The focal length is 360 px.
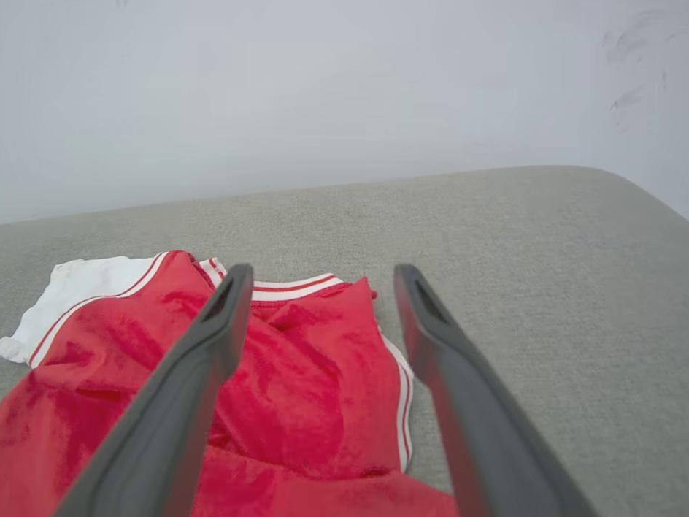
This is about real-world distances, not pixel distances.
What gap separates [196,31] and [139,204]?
1.117 feet

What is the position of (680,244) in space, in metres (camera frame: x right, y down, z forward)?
(0.300, -0.012, 0.328)

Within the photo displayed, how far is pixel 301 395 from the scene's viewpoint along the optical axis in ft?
0.70

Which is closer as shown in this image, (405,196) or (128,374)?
(128,374)

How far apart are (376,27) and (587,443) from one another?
1.773 ft

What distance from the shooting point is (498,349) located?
251 mm

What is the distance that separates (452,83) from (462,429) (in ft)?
1.95

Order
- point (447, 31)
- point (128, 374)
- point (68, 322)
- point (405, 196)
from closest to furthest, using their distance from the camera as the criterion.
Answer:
point (128, 374), point (68, 322), point (405, 196), point (447, 31)

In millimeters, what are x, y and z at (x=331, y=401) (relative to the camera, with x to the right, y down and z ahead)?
(-8, 83, 206)

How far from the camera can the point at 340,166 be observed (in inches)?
24.93

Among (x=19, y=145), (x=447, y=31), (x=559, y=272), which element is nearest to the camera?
(x=559, y=272)

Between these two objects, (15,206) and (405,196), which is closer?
(405,196)

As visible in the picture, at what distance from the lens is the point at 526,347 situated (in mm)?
252

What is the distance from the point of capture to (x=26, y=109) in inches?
22.16

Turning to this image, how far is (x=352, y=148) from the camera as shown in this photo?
61.4 cm

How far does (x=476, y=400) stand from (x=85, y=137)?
757 mm

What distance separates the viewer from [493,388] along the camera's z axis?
2.80 inches

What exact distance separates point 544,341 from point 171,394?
25.7 centimetres

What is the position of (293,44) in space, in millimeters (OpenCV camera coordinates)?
(-76, -319, 518)

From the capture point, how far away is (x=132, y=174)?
2.088ft

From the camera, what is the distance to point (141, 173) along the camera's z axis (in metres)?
0.64

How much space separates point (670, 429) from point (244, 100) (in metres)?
0.61

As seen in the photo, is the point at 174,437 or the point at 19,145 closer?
the point at 174,437
